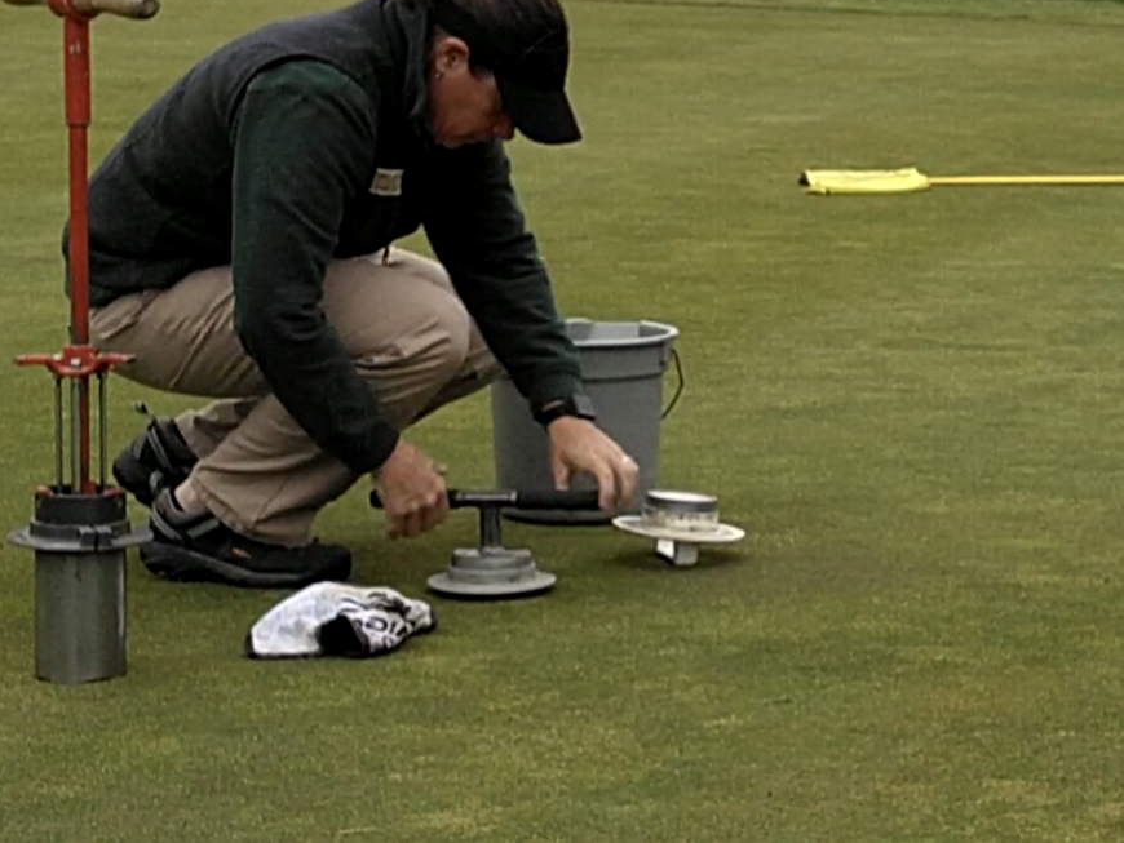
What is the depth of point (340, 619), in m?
8.076
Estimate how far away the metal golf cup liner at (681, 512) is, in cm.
925.4
